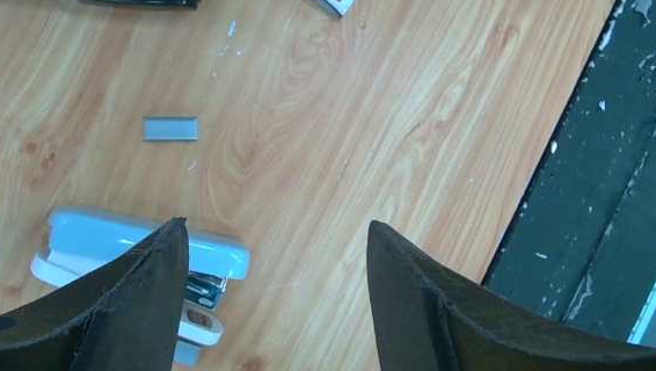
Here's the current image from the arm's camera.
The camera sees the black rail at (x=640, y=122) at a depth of 351mm.
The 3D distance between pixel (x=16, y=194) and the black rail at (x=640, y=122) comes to 388mm.
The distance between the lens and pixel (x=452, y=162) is 320mm.
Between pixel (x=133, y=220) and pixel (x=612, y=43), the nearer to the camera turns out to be pixel (x=133, y=220).
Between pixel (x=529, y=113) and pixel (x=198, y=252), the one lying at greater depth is pixel (x=529, y=113).
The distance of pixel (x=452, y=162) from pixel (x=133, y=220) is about 193mm.
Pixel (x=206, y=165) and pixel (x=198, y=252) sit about 52mm from each other.
